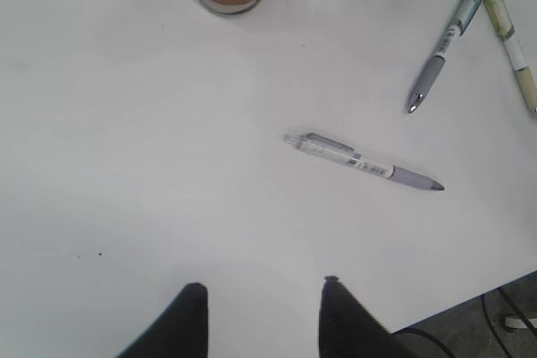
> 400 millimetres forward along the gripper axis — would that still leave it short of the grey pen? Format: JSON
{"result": false}
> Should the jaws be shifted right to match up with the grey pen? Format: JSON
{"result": true}
